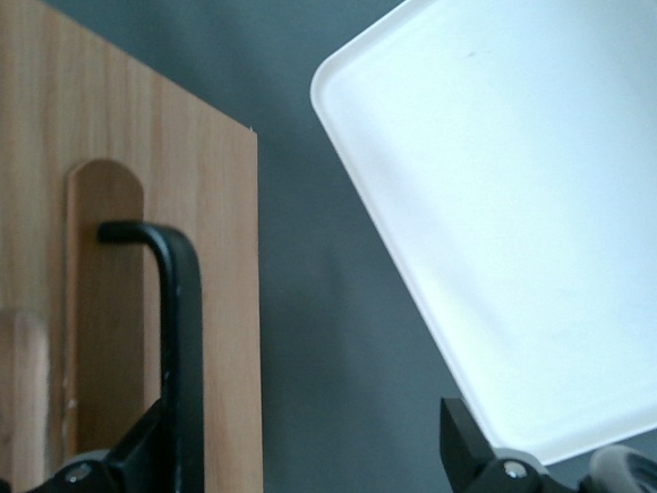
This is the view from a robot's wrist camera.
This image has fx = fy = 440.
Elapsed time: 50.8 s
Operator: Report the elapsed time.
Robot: The elapsed time is 50.8 s.
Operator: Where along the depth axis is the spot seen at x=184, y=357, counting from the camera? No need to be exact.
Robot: 130 mm
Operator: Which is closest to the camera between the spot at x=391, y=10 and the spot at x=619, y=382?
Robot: the spot at x=619, y=382
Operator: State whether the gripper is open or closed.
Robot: The gripper is open.
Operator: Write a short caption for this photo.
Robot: Slotted wooden piece and white tray
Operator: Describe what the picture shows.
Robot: A wooden piece with rounded slots and a white tray with rounded corners sit on a dark grey surface, with black gripper parts in the foreground.
